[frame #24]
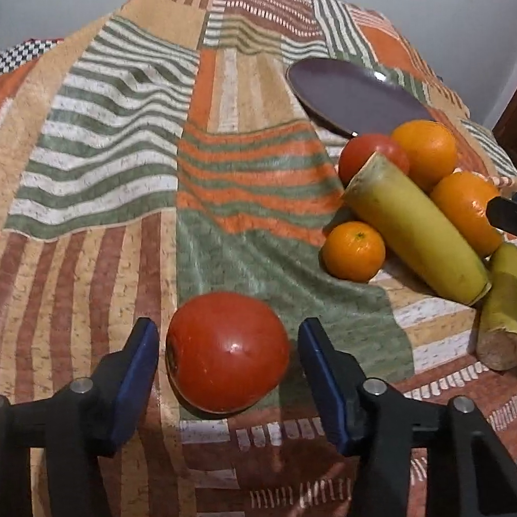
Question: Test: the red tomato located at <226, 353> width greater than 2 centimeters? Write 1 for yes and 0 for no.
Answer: 1

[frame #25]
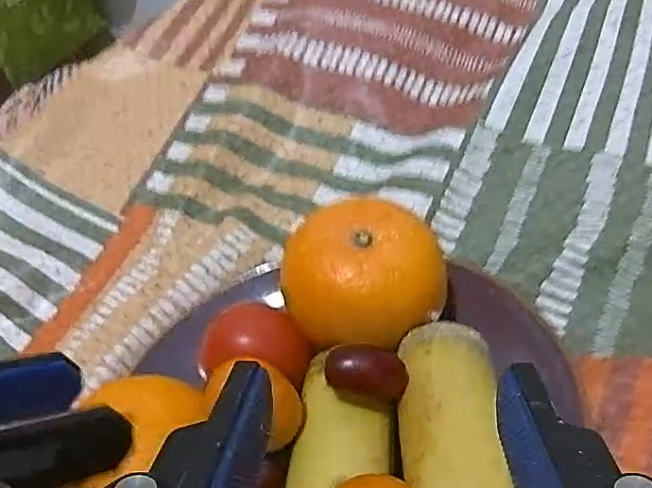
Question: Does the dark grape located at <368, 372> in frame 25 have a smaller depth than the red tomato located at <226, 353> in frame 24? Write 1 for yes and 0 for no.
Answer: 0

